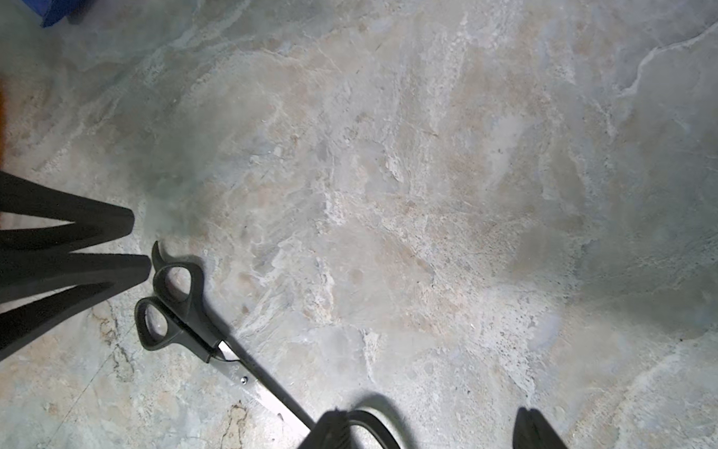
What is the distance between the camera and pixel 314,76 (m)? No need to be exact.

About 0.22 meters from the camera.

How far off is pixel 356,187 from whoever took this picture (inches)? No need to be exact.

Looks like 8 inches.

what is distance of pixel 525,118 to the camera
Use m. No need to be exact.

I'd estimate 0.17 meters.

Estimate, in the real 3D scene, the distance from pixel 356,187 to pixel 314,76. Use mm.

About 68 millimeters, straight-line.

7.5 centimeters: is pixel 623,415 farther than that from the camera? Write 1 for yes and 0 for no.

1

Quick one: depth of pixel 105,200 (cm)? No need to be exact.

Its depth is about 27 centimeters.

